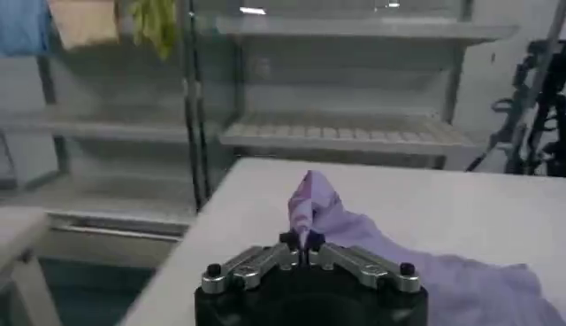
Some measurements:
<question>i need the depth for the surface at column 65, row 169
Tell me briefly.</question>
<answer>About 1.54 meters.</answer>
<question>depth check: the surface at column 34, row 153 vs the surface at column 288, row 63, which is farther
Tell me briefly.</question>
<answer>Looks like the surface at column 34, row 153.</answer>
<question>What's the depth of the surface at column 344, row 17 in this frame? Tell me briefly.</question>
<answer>Roughly 1.21 meters.</answer>
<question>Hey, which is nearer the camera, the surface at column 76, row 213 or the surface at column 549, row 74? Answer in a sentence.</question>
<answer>That would be the surface at column 549, row 74.</answer>
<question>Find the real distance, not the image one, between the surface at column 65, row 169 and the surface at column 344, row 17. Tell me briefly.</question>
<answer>Roughly 1.58 meters in a straight line.</answer>
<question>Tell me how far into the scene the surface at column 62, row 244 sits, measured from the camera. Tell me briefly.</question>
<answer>1.14 meters from the camera.</answer>
